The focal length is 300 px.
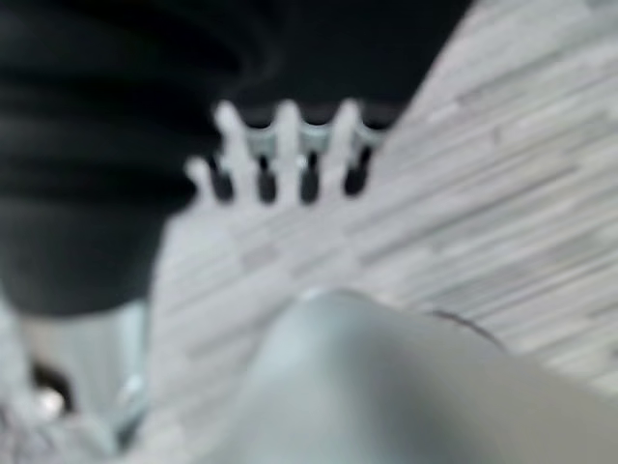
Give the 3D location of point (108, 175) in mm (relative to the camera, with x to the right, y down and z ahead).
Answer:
(-55, -21, 91)

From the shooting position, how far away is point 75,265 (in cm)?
10.4

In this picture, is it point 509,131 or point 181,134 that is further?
point 509,131

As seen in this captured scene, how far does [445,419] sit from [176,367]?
2.380 feet

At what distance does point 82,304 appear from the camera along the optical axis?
0.115 m

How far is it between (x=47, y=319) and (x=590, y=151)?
77.9cm

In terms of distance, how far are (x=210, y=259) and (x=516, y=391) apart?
65.6 cm

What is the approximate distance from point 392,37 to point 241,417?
0.506 feet

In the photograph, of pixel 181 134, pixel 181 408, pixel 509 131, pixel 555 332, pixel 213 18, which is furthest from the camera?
pixel 181 408

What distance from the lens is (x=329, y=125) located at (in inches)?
5.46

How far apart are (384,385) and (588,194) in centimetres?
66.7

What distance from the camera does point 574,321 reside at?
52.4 cm

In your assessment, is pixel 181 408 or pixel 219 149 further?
pixel 181 408

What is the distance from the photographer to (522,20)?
0.587 m

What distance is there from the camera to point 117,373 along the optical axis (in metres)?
0.144

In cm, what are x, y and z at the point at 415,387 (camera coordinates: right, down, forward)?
(4.0, 4.6, 10.1)

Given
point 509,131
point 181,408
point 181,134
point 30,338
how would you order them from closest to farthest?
point 181,134 → point 30,338 → point 509,131 → point 181,408

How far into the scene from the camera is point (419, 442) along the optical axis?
0.283ft

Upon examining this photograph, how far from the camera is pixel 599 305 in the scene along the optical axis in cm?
51.6

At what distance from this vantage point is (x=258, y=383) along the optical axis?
5.23 inches

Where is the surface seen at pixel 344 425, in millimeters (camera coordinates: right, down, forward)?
(16, 56, 96)

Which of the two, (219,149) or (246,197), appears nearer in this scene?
(219,149)

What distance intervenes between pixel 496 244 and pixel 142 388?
61.2 centimetres
